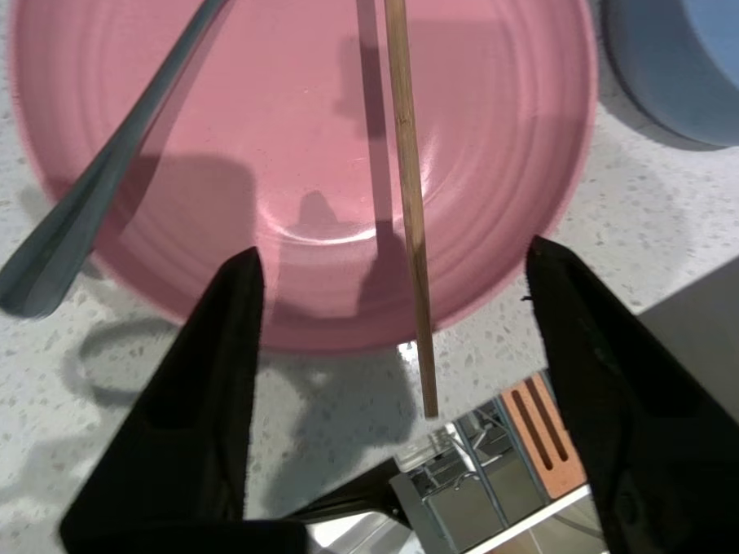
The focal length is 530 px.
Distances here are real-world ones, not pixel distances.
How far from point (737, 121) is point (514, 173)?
84 mm

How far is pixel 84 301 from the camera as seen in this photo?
0.20 meters

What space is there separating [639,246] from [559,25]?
10.1cm

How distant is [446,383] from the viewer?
22.4 centimetres

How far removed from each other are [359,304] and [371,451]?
6.4cm

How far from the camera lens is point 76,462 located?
201 millimetres

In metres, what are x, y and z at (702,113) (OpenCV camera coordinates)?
(0.130, -0.064, 0.210)

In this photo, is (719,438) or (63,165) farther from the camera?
(63,165)

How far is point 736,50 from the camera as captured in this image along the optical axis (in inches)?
9.46

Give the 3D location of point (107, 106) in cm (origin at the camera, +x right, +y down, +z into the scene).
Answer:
(-10.1, -6.5, 20.1)

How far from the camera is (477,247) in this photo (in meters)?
0.21

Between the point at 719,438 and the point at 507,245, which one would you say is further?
the point at 507,245

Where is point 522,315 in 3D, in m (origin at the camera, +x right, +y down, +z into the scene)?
(0.066, 0.017, 0.231)

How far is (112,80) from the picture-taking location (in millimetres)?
202

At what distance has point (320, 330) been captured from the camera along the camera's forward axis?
19.5 centimetres

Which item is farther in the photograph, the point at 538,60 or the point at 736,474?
the point at 538,60

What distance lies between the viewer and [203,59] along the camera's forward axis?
0.21 metres

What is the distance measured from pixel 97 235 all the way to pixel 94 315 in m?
0.04

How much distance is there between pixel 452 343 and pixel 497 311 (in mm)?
24

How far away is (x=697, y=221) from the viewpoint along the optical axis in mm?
246

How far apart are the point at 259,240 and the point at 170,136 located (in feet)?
0.17
